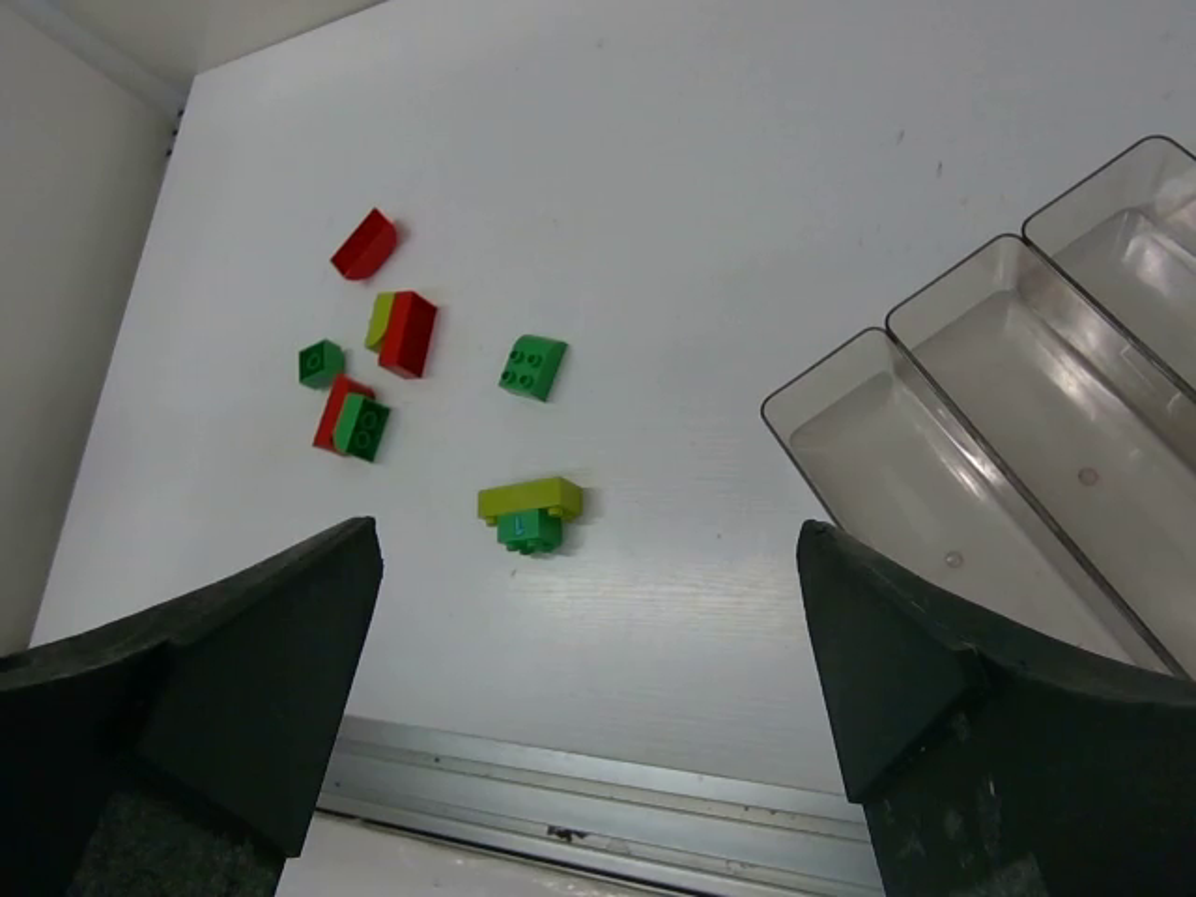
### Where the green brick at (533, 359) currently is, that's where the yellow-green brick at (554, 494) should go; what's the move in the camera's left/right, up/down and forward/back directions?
0.019 metres left, 0.092 metres up, 0.053 metres forward

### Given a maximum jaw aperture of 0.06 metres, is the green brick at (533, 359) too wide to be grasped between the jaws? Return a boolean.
false

